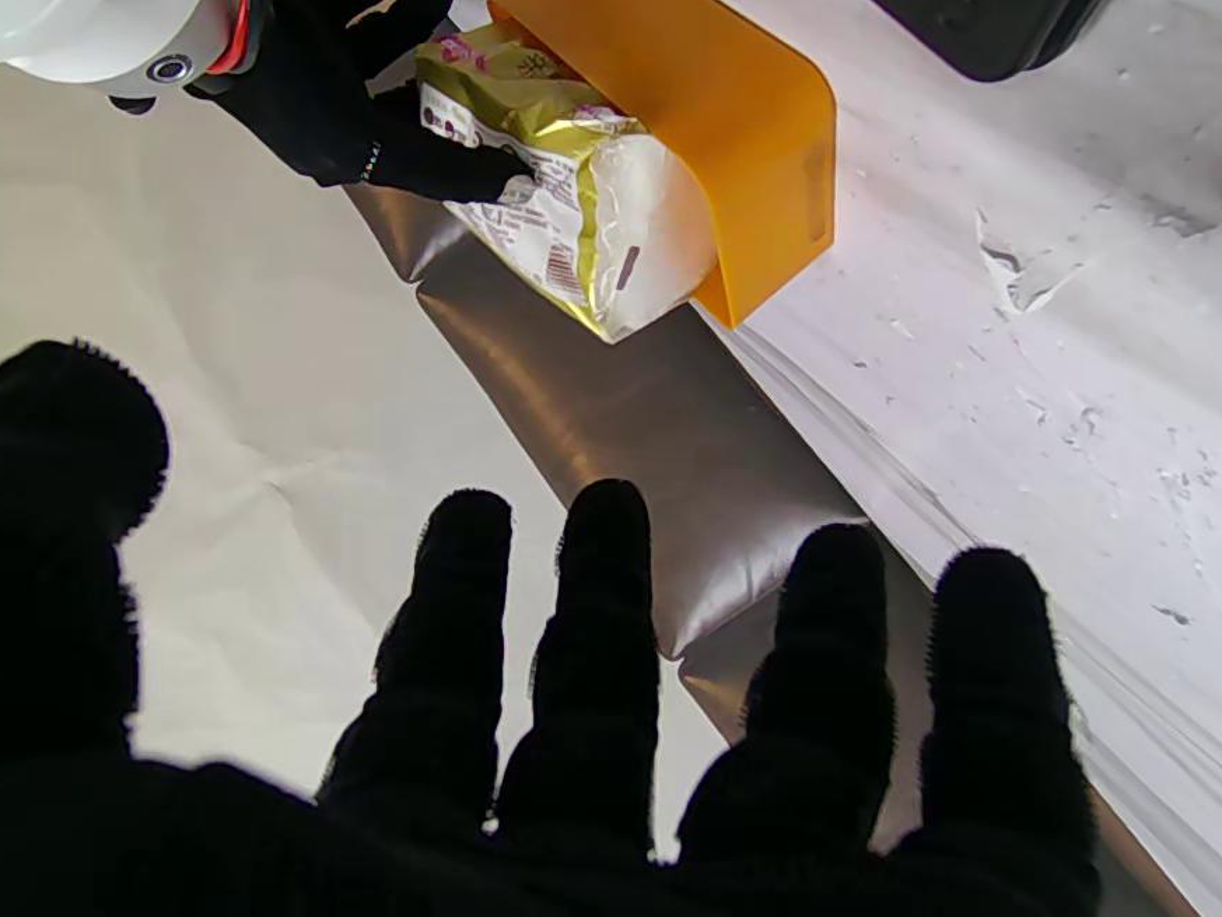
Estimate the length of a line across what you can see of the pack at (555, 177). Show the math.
True size ≈ 15.1 cm
Opposite edges: (419, 57), (689, 296)
Size in the image = √((689 − 419)² + (296 − 57)²) = 361 px
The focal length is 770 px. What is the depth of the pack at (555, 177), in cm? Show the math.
Depth = focal length × true size ÷ size in the image = 770 × 15.1 ÷ 361 = 32.2 cm
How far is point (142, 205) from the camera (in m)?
0.691
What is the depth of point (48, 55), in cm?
18.4
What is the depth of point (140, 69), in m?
0.213
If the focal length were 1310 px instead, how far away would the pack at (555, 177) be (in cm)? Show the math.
Depth = focal length × true size ÷ size in the image = 1310 × 15.1 ÷ 361 = 54.8 cm
